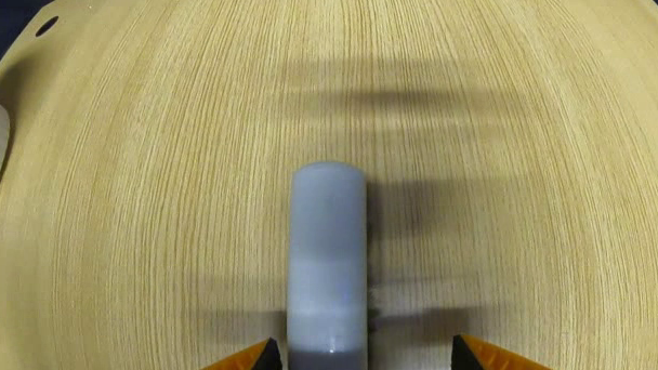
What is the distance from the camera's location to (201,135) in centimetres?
22.3

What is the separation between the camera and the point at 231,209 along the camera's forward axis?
20.0 centimetres

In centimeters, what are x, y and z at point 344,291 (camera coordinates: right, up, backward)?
(0.6, -5.2, -14.2)

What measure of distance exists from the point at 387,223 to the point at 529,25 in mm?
247

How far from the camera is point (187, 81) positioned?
24.6 centimetres

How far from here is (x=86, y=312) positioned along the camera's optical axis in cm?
18.2

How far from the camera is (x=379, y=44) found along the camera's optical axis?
24.2cm

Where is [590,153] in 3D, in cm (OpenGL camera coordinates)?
(18.2, 2.8, -19.2)

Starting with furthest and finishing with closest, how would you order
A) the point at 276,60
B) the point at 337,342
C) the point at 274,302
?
1. the point at 276,60
2. the point at 274,302
3. the point at 337,342

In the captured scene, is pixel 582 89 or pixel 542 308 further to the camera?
pixel 582 89

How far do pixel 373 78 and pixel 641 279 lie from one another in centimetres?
24.8

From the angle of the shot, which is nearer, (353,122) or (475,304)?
(475,304)

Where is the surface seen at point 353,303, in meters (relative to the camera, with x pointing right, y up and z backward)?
(0.010, -0.058, -0.141)

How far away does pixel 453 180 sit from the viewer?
0.195m

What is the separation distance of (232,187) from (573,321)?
229 millimetres

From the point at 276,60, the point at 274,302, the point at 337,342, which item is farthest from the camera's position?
the point at 276,60

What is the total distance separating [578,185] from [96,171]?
34.5 centimetres

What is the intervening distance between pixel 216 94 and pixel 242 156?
0.065m

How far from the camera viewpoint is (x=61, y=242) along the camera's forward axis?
204mm

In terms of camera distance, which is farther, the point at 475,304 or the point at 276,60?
the point at 276,60

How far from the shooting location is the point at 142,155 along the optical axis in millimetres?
223

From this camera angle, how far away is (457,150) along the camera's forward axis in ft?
0.664

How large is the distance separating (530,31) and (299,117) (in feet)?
0.732
